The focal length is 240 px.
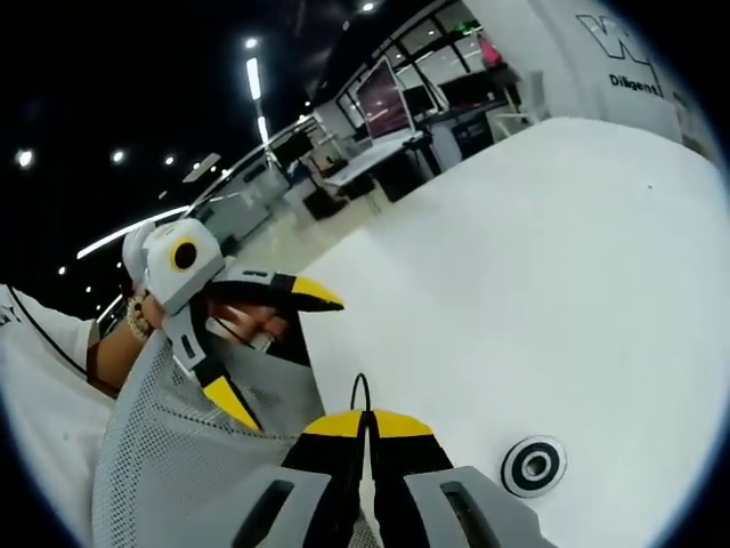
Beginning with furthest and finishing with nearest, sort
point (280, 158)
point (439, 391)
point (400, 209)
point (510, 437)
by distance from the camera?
1. point (280, 158)
2. point (400, 209)
3. point (439, 391)
4. point (510, 437)

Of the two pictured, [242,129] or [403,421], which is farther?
[242,129]

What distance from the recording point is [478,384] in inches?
6.59

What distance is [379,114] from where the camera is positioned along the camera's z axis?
1.924ft

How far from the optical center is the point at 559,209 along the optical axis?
23.6cm

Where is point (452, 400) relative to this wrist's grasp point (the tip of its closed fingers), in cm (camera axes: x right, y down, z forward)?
(6.3, 2.7, 4.5)

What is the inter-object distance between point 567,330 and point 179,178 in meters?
4.72

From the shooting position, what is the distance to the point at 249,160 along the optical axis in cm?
375.8

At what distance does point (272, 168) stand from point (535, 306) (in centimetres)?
486.0

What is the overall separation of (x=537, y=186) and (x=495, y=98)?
1.85 meters

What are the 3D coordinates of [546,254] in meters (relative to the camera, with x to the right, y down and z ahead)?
(0.194, -0.038, 0.209)

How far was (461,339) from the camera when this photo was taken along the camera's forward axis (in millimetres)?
206

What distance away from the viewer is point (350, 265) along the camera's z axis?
0.41m

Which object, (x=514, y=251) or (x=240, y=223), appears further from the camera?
(x=240, y=223)

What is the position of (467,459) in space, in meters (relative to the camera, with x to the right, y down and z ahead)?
(0.070, 0.121, 0.129)

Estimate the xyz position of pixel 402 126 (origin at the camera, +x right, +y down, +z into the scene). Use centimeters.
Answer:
(8.6, -41.6, 51.3)

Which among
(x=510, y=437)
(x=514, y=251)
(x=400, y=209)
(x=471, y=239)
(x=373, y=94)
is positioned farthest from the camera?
(x=373, y=94)

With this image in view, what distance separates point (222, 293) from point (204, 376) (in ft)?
0.28

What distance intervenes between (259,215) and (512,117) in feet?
14.50

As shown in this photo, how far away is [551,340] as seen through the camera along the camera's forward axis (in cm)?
15.3

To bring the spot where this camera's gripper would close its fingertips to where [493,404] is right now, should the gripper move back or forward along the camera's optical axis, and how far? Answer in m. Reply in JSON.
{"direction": "forward", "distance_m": 0.024}

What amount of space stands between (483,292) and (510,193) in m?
0.21

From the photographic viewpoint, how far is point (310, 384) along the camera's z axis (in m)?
0.28

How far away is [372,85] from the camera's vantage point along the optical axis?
0.51 metres

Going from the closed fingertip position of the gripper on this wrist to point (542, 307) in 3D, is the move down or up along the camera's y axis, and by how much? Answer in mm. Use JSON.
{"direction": "up", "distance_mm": 45}

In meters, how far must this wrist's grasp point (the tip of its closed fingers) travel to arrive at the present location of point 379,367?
0.11

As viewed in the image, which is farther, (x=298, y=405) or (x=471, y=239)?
(x=471, y=239)
